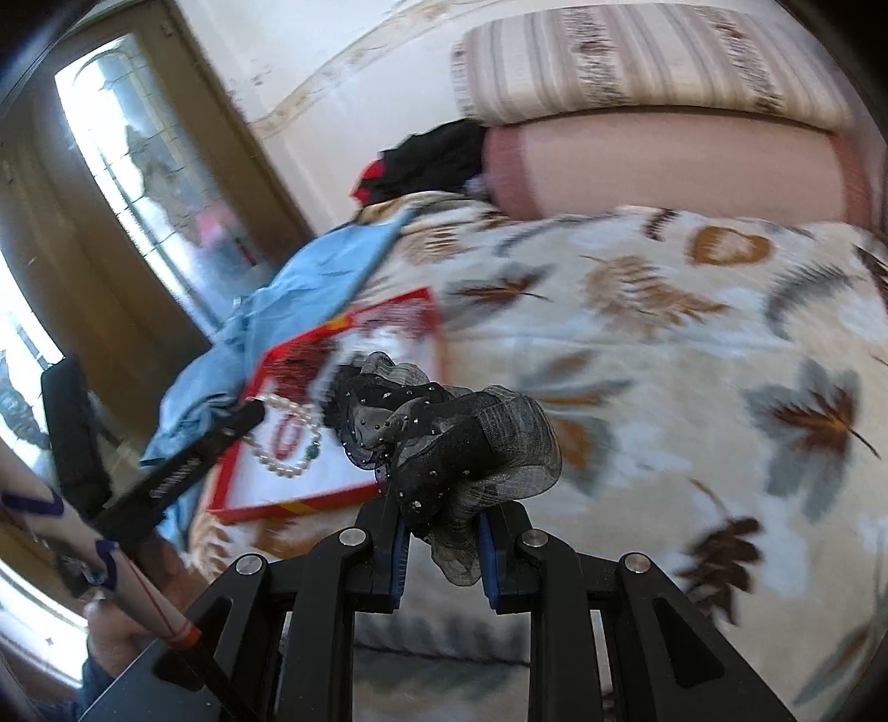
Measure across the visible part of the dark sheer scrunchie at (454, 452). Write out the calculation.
Physical span: about 4.4 cm
Edge pixels: (390, 489), (510, 390)
Apparent span = sqrt((510 - 390)^2 + (489 - 390)^2) = 156 px
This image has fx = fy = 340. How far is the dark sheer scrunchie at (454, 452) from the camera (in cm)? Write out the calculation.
Distance from the camera = focal length * physical span / apparent span = 340 * 4.4 / 156 = 9.6 cm
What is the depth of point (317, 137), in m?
0.934
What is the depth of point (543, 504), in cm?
20.9
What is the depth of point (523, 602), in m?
0.064
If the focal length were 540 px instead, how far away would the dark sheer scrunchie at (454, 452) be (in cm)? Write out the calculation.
Distance from the camera = focal length * physical span / apparent span = 540 * 4.4 / 156 = 15.2 cm
